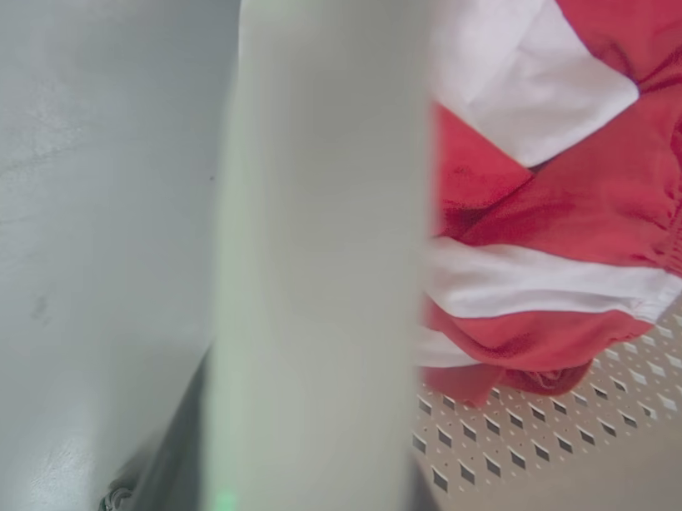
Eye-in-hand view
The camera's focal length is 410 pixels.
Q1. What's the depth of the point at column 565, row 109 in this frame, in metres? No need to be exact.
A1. About 0.16 metres from the camera.

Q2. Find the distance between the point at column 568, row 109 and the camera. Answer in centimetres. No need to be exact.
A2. Roughly 16 centimetres from the viewpoint.

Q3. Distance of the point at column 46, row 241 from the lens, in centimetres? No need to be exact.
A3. The point at column 46, row 241 sits about 19 centimetres away.

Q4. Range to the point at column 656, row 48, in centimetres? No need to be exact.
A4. Depth: 16 centimetres.

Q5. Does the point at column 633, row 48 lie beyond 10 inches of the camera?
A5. no

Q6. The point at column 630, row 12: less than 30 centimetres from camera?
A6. yes

